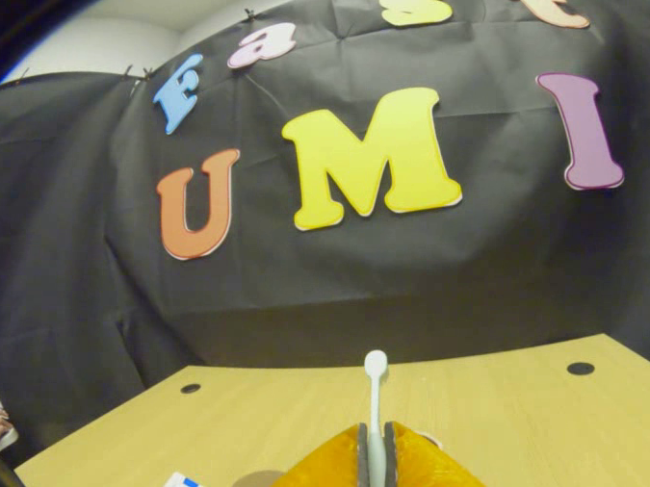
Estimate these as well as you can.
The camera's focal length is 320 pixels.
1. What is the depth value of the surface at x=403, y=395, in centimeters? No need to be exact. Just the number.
47
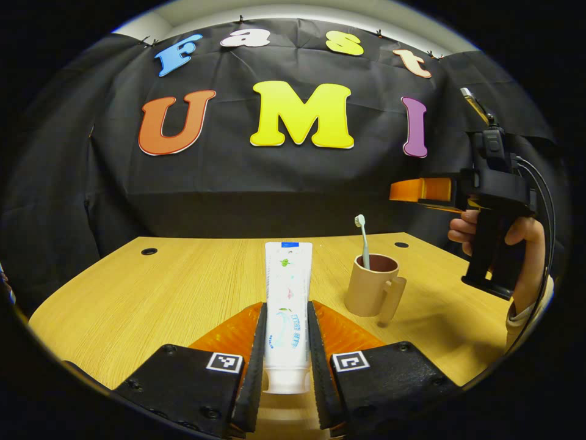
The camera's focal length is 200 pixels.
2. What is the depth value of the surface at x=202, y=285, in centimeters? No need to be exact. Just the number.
34
